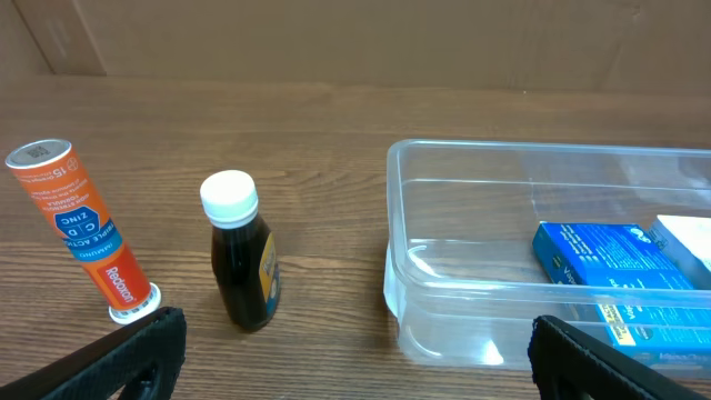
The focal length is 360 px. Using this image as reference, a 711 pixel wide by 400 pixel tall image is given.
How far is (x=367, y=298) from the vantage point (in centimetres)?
27.7

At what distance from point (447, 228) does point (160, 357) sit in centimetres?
27.7

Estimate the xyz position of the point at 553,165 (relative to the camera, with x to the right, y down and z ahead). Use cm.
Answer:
(14.5, -2.7, 26.4)

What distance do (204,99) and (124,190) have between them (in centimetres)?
21.8

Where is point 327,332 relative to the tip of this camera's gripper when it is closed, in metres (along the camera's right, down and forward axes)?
(-0.020, 0.059, 0.159)

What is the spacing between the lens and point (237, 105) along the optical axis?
0.522 metres

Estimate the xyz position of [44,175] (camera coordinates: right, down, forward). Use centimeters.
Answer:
(-15.4, -1.3, 17.7)

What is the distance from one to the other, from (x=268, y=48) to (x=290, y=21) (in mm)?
55

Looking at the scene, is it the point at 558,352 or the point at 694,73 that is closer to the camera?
the point at 558,352

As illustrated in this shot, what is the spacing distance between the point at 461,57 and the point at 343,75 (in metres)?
0.184

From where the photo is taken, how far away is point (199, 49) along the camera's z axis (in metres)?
0.559

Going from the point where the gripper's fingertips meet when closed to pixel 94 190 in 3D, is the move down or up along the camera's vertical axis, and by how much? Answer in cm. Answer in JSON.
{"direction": "up", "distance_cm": 4.0}

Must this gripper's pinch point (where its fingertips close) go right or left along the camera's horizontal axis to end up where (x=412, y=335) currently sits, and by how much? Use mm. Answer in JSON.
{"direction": "right", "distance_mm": 35}

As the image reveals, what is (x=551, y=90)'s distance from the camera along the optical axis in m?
0.581

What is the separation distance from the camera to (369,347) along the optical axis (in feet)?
0.810

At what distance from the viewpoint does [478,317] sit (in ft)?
0.627

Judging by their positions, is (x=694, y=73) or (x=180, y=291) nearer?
(x=180, y=291)

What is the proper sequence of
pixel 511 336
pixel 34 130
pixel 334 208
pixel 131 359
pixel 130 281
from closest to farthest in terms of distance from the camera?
1. pixel 131 359
2. pixel 511 336
3. pixel 130 281
4. pixel 334 208
5. pixel 34 130

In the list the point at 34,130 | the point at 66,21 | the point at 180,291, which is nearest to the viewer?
the point at 180,291

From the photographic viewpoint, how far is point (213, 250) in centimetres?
21.5

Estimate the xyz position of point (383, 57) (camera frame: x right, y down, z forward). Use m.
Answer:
(0.041, -0.222, 0.555)

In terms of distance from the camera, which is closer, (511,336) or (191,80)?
(511,336)

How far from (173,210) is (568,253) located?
345 millimetres

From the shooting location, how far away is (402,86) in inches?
22.95

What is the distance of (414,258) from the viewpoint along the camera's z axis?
1.009 feet

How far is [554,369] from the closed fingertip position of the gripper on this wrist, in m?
0.049

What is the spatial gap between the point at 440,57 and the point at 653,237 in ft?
1.258
